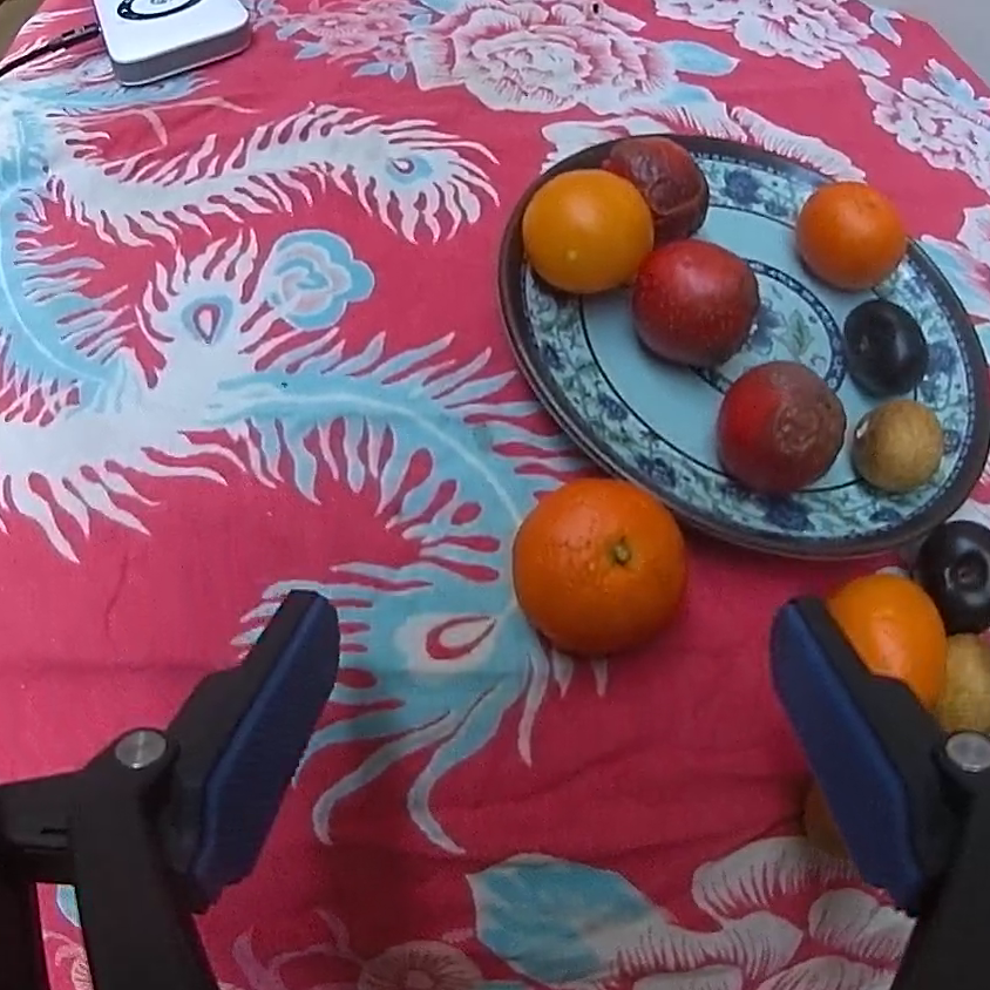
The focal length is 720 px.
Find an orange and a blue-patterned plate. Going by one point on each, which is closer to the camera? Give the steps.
Orange: pixel (596, 557), depth ≈ 12.7 cm
Blue-patterned plate: pixel (642, 414), depth ≈ 17.4 cm
Depths: 12.7 < 17.4
Closer: orange
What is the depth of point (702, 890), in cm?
11.8
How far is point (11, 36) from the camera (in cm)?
121.4
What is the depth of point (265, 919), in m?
0.102
